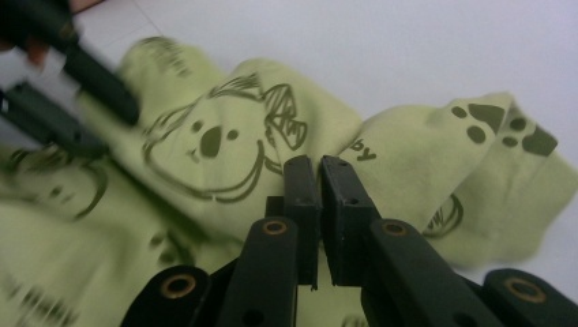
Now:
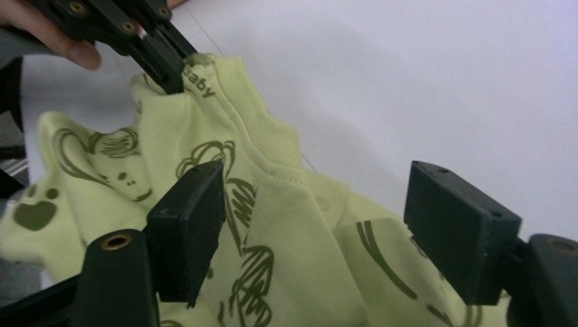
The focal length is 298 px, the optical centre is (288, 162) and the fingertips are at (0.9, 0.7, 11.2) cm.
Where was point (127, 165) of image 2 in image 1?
[58, 180]
